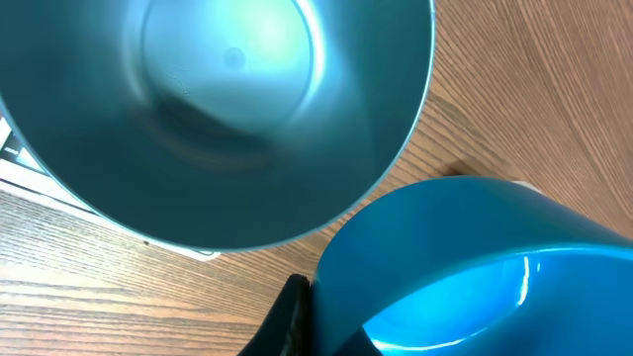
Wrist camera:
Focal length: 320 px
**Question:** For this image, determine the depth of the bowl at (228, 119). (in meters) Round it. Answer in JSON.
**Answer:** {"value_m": 0.19}

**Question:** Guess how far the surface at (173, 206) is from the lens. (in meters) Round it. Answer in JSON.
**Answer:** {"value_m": 0.16}

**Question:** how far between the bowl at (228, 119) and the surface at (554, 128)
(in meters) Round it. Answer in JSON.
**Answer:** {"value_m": 0.38}

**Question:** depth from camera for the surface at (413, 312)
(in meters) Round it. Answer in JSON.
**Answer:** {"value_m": 0.11}

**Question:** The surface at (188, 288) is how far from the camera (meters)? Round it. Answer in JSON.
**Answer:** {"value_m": 0.27}

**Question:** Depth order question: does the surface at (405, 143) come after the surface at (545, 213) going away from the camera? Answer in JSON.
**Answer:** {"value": true}

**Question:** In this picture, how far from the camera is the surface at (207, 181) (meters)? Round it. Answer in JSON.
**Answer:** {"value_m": 0.18}

